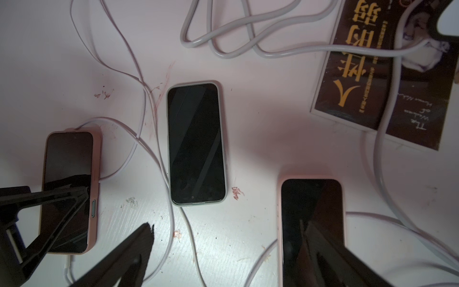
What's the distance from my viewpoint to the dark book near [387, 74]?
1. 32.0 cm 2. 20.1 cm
2. 20.1 cm
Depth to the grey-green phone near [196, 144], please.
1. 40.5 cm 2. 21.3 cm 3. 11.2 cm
2. 21.3 cm
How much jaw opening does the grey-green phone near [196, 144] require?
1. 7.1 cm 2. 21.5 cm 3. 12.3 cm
1. 7.1 cm
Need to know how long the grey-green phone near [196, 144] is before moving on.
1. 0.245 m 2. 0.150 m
2. 0.150 m
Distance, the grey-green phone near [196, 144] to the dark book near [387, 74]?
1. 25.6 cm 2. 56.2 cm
1. 25.6 cm
